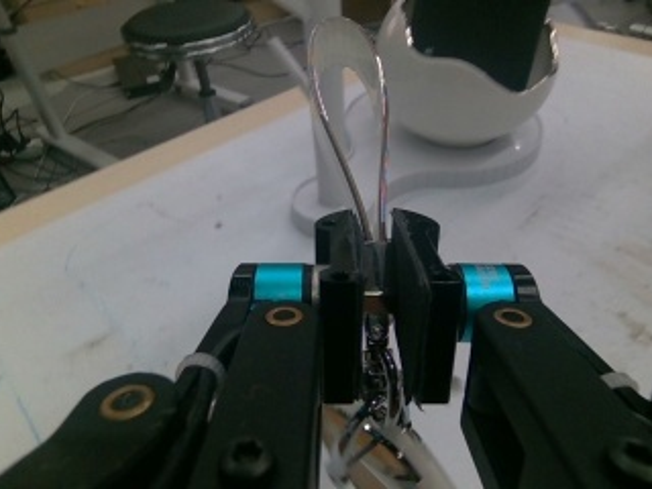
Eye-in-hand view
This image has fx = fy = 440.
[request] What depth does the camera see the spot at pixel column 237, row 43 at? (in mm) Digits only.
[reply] 1064
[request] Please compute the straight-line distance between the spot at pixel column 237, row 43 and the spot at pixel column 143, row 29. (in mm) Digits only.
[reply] 212
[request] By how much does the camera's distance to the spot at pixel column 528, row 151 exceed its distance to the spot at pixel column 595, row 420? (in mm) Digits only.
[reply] 288
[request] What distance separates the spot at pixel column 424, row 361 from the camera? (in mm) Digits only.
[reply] 81
